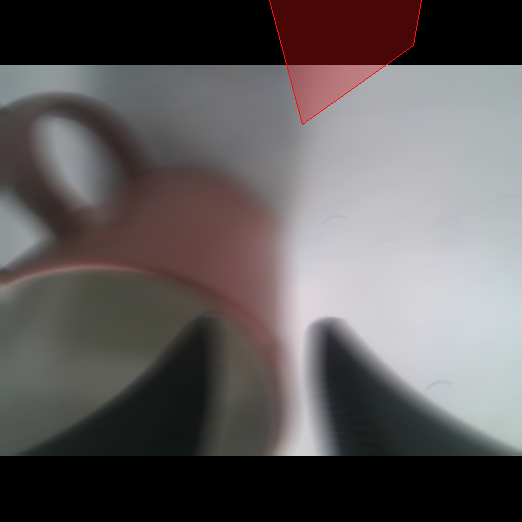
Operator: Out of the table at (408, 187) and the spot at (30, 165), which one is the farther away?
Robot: Of the table at (408, 187) and the spot at (30, 165), the one farther from the camera is the table at (408, 187).
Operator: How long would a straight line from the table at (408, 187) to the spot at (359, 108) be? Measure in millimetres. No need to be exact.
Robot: The actual distance between the table at (408, 187) and the spot at (359, 108) is close to 38 mm.
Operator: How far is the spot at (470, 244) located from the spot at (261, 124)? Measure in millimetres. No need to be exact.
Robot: The spot at (261, 124) lies at a distance from the spot at (470, 244) of about 103 mm.
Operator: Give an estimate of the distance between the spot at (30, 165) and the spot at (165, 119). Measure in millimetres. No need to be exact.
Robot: Straight-line distance, the spot at (30, 165) to the spot at (165, 119): 82 mm.
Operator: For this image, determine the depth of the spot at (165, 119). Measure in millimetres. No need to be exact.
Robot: The spot at (165, 119) lies at roughly 162 mm from the camera.
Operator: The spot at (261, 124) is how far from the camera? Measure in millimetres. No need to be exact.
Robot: Measured from the camera, the spot at (261, 124) is 161 mm away.
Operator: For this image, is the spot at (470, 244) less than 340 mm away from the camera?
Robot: yes
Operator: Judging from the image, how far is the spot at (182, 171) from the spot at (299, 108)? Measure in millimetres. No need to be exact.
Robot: distance from the spot at (182, 171) to the spot at (299, 108) is roughly 53 mm
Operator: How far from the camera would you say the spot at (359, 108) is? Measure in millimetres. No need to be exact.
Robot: The spot at (359, 108) is at a depth of 157 mm.
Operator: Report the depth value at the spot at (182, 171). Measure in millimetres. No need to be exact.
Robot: In this image, the depth of the spot at (182, 171) is roughly 162 mm.
